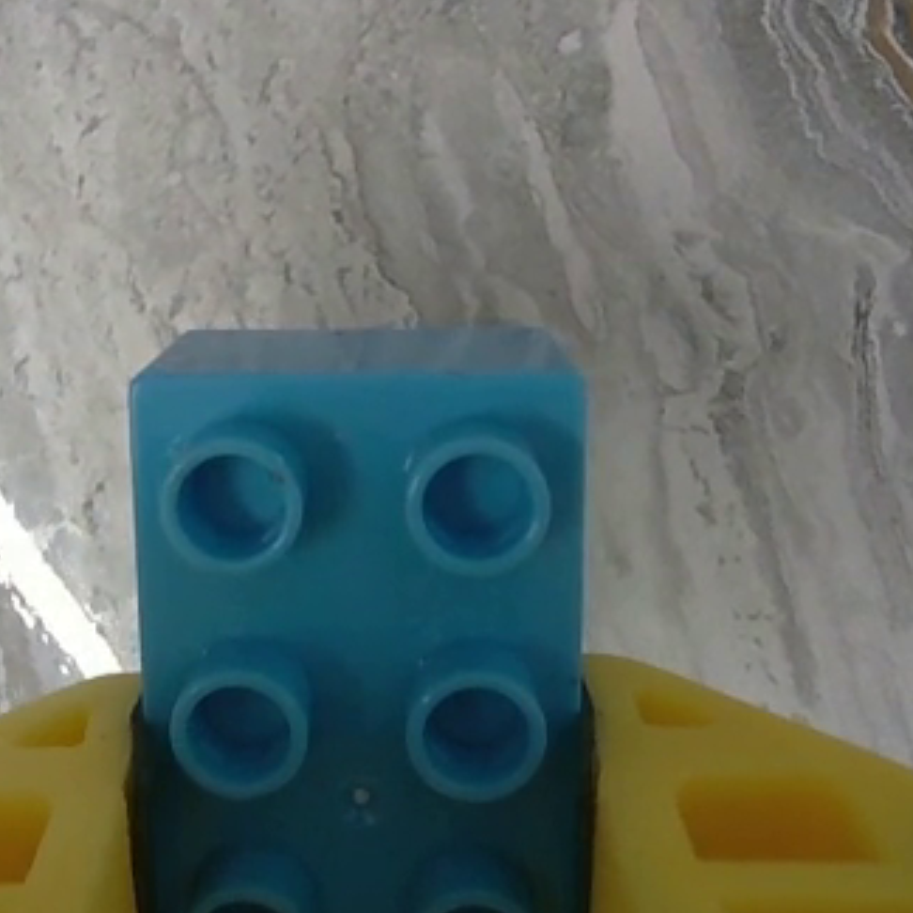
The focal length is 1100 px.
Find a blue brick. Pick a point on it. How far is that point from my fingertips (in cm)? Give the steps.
Where the fingertips would meet: pixel (357, 724), depth ≈ 9.3 cm
Blue brick: pixel (362, 765), depth ≈ 7.9 cm
Ahead = object depth - fingertip depth = 7.9 - 9.3 = -1.4 cm
Right of the fingertips ≈ 0.0 cm
Down from the fingertips ≈ -0.3 cm
Straight-line distance = √(ahead² + right² + down²) = √((-1.4)² + 0.0² + (-0.3)²) = 1.4 cm
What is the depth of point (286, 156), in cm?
13.4
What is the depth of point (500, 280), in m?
0.135
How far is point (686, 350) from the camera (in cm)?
13.6
